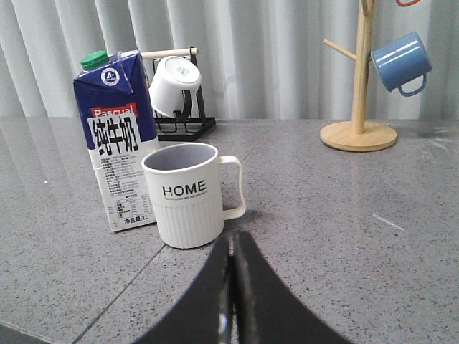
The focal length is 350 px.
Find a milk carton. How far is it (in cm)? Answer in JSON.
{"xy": [110, 87], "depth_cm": 37.8}
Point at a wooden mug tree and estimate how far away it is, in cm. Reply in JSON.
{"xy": [357, 135], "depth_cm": 62.4}
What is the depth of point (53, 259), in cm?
40.4
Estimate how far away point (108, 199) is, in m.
0.422
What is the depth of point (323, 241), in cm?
38.0
